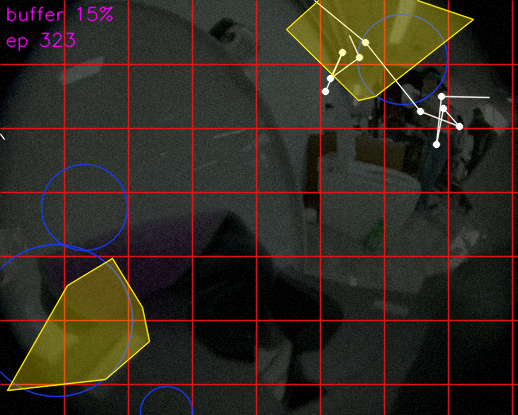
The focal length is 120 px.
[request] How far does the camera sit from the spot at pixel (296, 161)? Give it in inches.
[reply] Measured from the camera, the spot at pixel (296, 161) is 33.5 inches away.
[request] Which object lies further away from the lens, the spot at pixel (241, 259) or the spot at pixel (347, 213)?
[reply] As for the spot at pixel (241, 259) and the spot at pixel (347, 213), the farther away is the spot at pixel (347, 213).
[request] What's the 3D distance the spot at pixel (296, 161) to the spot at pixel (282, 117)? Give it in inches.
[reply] The real-world distance between the spot at pixel (296, 161) and the spot at pixel (282, 117) is approximately 13.3 inches.
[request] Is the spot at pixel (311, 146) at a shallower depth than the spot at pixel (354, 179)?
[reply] No
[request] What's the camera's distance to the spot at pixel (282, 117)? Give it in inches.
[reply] From the look of it, the spot at pixel (282, 117) is 23.5 inches from the camera.
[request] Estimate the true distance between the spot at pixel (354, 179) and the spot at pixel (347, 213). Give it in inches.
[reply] The distance separating the spot at pixel (354, 179) and the spot at pixel (347, 213) is roughly 9.2 inches.
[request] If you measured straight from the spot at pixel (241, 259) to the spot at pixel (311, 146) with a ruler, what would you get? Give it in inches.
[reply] The segment joining the spot at pixel (241, 259) and the spot at pixel (311, 146) has a length of 44.7 inches.
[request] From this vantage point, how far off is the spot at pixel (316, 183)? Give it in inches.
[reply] From the viewpoint of this photo, the spot at pixel (316, 183) is 41.6 inches away.
